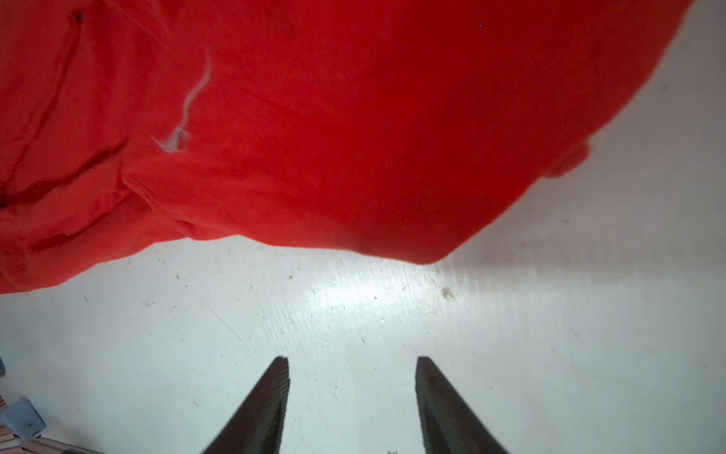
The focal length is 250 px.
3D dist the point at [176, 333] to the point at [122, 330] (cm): 7.9
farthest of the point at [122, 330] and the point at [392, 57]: point at [122, 330]
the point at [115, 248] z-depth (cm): 17.8
